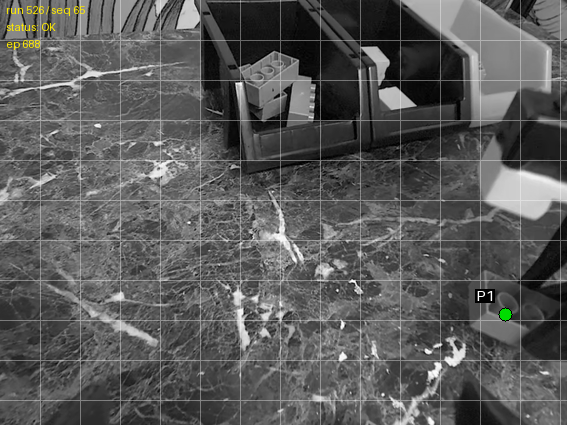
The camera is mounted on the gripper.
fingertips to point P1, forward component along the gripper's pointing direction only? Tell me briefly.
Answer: Still 10 cm.
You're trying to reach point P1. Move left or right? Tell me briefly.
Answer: Right.
